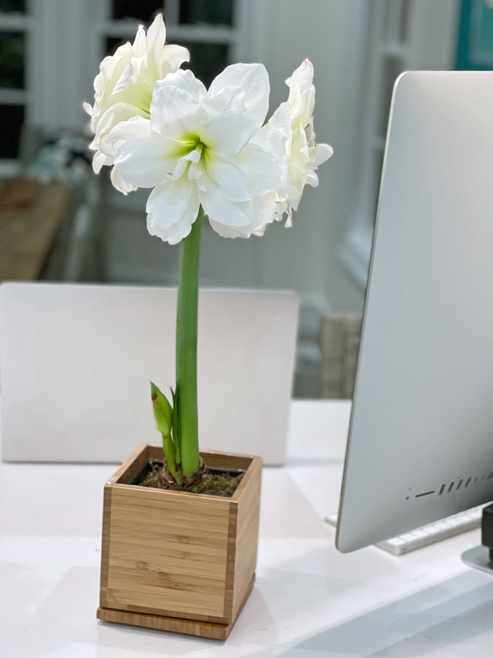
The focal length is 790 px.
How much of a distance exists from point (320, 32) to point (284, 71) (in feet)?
0.88

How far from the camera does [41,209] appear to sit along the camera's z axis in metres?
3.66

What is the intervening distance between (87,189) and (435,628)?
3461 millimetres

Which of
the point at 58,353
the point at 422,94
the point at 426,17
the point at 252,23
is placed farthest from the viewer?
the point at 252,23

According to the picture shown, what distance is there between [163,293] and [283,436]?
0.91 ft

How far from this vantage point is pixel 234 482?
797mm

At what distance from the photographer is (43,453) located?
3.65ft

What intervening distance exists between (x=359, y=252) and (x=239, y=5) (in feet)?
4.91

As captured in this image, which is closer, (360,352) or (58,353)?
(360,352)

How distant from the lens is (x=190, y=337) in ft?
2.41

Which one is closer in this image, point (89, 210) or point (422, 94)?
point (422, 94)

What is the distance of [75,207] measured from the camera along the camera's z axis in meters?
3.94

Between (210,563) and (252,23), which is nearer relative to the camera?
(210,563)

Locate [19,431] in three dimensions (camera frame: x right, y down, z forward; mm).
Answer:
(-315, 143, 1101)

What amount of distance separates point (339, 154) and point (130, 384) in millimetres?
3225

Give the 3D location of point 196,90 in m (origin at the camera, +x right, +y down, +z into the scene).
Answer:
(-0.04, -0.19, 0.62)

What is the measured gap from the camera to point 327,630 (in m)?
0.77

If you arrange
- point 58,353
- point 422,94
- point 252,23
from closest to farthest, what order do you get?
1. point 422,94
2. point 58,353
3. point 252,23

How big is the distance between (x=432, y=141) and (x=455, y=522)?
0.53 m

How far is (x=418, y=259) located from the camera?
0.67m

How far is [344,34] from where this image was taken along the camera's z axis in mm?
4047

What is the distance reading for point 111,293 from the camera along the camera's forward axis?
1058mm

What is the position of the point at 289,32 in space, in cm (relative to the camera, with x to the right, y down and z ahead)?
(22, -152, 408)
